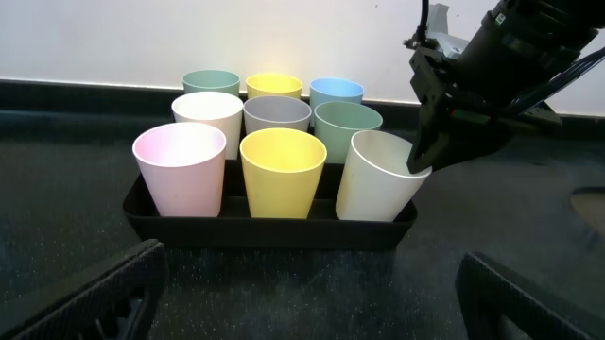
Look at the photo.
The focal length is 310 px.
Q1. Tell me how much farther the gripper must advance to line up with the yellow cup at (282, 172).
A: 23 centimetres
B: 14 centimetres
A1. B

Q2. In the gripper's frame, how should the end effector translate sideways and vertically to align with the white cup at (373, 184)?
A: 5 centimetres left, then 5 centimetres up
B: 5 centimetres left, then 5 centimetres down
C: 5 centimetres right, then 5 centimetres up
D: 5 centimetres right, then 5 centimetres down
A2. D

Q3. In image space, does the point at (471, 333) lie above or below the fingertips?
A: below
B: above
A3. A

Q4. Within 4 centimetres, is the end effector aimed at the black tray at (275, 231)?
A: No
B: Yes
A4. A

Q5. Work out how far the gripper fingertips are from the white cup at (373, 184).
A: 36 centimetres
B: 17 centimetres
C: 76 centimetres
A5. B

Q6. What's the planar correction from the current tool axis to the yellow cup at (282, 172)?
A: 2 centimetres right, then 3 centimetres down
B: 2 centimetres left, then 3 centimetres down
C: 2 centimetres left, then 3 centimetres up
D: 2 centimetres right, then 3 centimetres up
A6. B

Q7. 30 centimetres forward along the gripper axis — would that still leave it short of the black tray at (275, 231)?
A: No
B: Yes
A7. A

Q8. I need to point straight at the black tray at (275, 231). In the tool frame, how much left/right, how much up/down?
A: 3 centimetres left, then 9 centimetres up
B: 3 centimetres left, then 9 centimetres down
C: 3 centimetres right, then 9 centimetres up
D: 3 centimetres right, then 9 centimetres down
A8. B

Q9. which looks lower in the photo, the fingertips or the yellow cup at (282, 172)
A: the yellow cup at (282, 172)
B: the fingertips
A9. B

